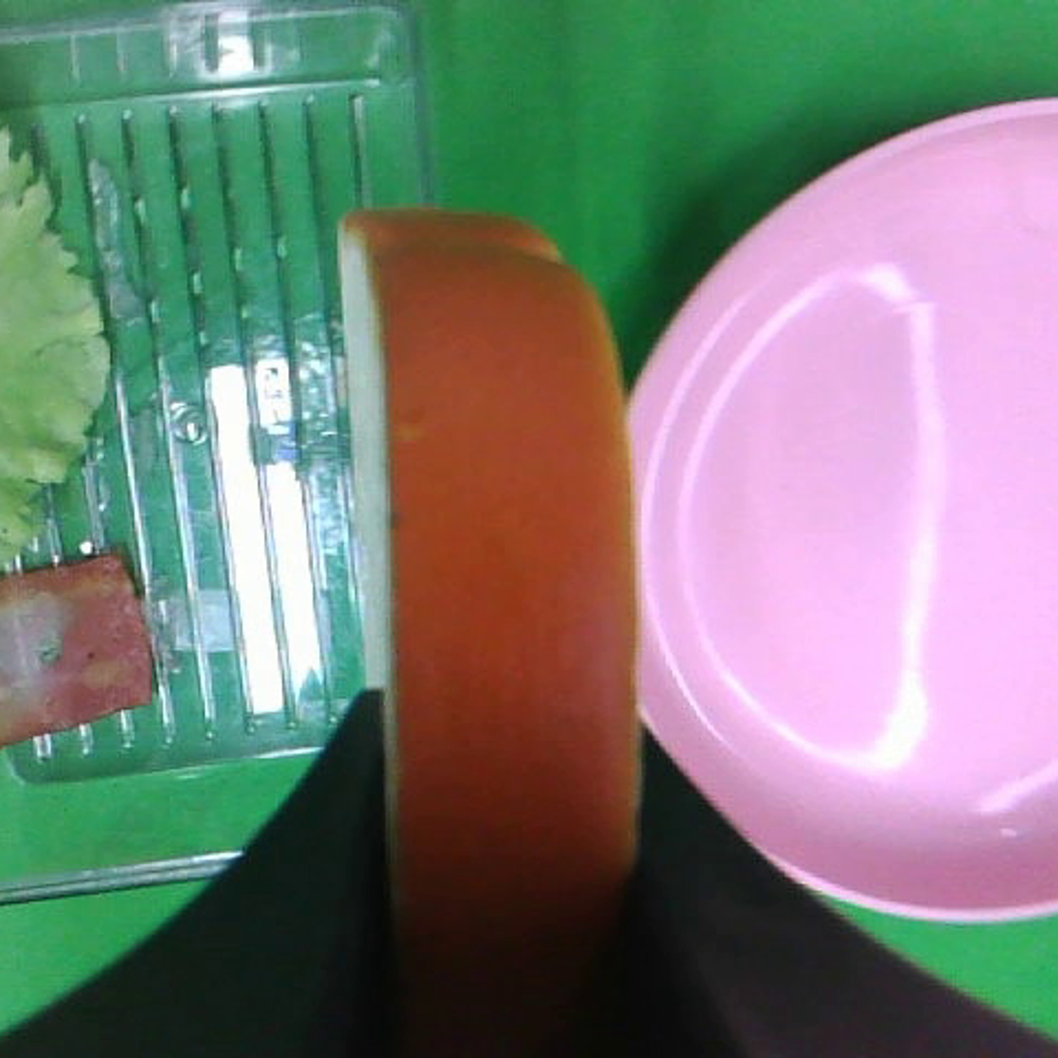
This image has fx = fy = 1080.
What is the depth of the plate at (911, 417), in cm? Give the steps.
Actual span: about 19.6 cm
Edges: (911, 133), (911, 913)
Apparent span = 913 - 133 = 780 px
Depth = focal length * actual span / apparent span = 1080 * 19.6 / 780 = 27.1 cm
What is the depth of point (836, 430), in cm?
28.7
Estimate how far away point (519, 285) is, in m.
0.083
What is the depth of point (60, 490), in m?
0.281
